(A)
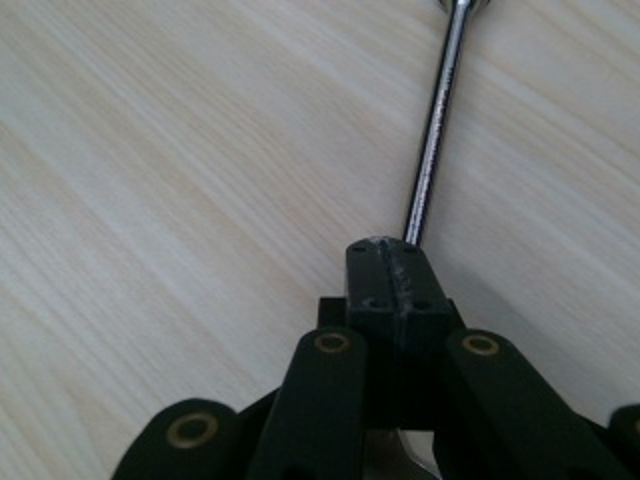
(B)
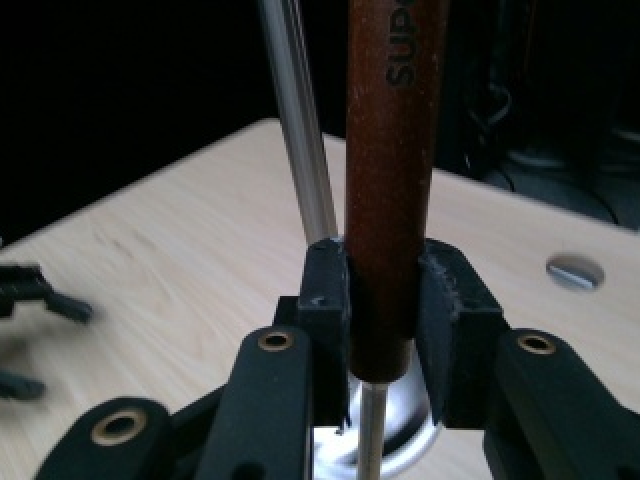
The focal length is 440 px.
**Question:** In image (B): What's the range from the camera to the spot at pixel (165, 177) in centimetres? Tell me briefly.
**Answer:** I'd estimate 64.9 centimeters.

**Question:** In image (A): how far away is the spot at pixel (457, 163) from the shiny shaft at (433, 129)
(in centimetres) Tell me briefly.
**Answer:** Best guess: 1.2 centimeters.

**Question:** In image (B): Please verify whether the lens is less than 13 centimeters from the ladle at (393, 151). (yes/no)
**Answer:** Yes

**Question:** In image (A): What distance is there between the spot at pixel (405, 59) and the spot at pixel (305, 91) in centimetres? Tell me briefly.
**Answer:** About 3.3 centimeters apart.

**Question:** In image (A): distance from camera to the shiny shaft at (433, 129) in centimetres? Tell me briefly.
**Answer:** 12.8 centimeters from the camera.

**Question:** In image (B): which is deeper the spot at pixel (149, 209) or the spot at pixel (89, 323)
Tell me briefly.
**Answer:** That would be the spot at pixel (149, 209).

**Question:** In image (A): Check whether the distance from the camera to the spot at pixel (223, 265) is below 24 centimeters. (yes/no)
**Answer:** Yes

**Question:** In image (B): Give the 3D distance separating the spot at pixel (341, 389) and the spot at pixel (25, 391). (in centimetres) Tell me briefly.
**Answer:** They're about 37.0 centimeters apart.

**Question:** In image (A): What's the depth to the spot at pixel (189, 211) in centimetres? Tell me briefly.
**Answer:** Roughly 13.4 centimeters from the viewpoint.

